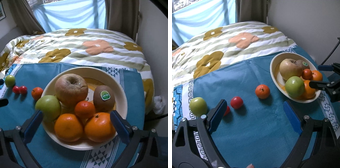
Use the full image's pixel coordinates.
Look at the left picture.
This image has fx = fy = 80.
- Can I get the width of the mandarin at pixel (84,109) in inches? Reply in plain English.
- To grasp the mandarin at pixel (84,109), the gripper must open about 1.4 in.
- check: width of the wrinkled brown apple at pixel (71,88) < 1 in? True or false?
- False.
